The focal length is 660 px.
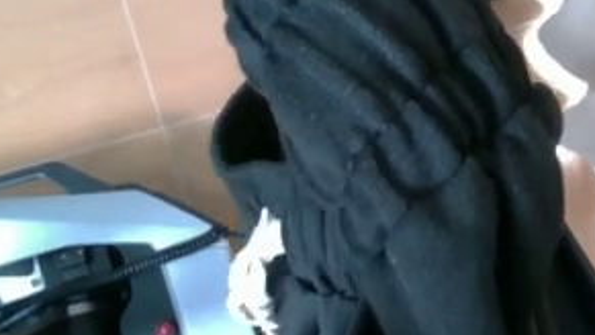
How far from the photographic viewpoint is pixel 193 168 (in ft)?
4.376

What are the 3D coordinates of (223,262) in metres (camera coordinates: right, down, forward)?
(-0.106, 0.145, 1.018)

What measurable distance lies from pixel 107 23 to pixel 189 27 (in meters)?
0.152

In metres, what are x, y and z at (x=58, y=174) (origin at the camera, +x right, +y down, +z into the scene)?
(-0.351, 0.014, 1.067)

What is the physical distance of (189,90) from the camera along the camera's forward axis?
1367mm

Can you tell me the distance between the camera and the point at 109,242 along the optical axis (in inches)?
40.54

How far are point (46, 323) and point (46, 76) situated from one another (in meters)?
0.558

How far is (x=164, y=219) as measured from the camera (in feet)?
3.419

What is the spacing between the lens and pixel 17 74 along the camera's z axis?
135.4 centimetres

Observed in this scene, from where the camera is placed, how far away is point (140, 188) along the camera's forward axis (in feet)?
3.497

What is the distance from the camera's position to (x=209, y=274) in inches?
39.90

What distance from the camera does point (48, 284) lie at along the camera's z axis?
1024 mm

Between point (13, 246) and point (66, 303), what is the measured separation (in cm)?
11.0

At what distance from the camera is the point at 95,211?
3.423 feet

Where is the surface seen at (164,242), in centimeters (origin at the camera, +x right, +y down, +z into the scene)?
(-19.3, 11.5, 103.1)
